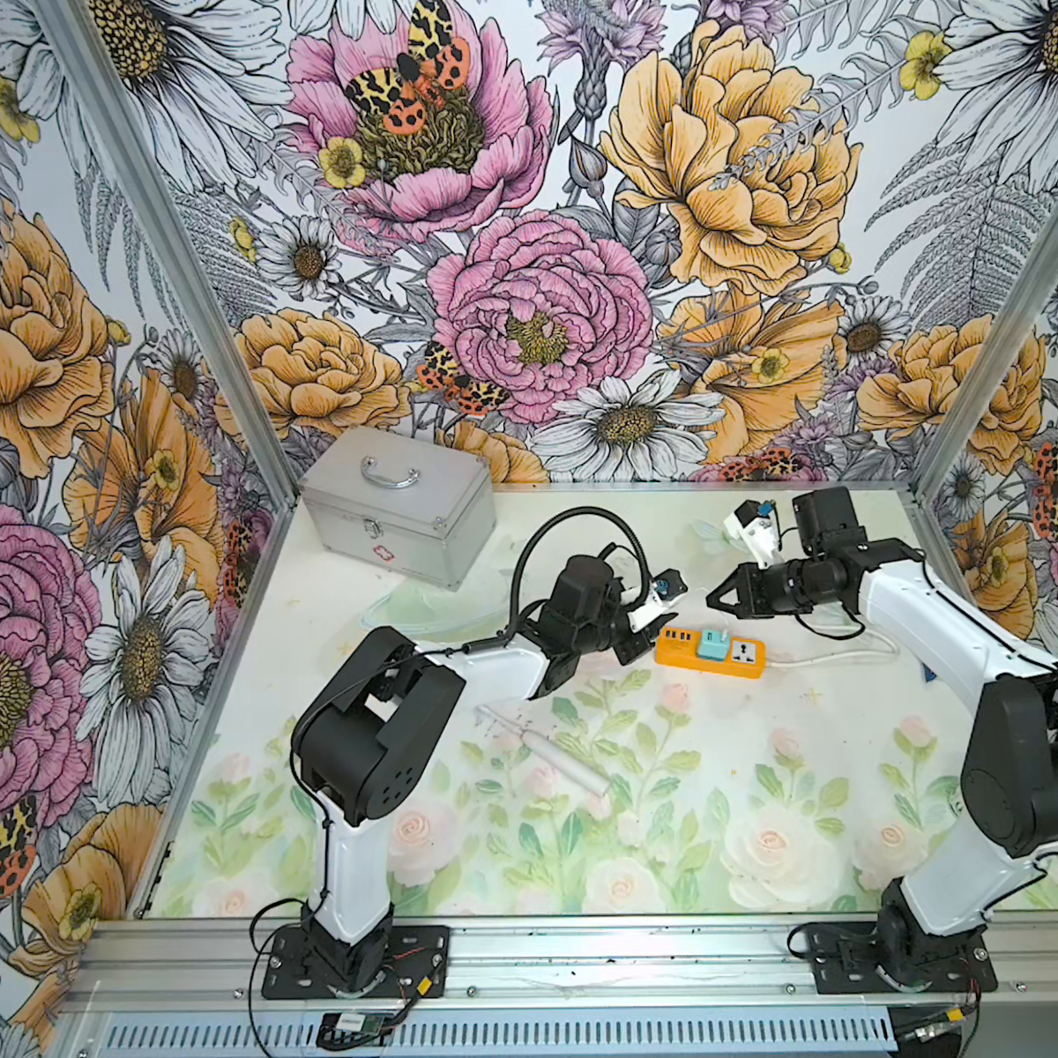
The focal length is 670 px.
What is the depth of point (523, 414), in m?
1.155
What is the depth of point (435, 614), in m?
1.064
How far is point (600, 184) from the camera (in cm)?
87.3
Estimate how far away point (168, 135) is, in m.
0.822
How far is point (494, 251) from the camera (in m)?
0.934
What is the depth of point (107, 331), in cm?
80.1
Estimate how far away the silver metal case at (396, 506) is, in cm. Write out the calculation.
Real size ≈ 20.6 cm
Opposite edges: (386, 569), (407, 443)
Size in pixels = √((407 - 386)² + (569 - 443)²) = 128 px
Depth = focal length · real size / size in pixels = 670 · 20.6 / 128 = 107.8 cm
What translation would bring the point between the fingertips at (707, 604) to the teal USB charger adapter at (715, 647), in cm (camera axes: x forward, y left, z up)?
5.2, -2.1, -6.5
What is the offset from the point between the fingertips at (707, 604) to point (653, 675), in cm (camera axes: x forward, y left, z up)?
9.7, 6.1, -11.4
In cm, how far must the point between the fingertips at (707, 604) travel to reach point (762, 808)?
27.2
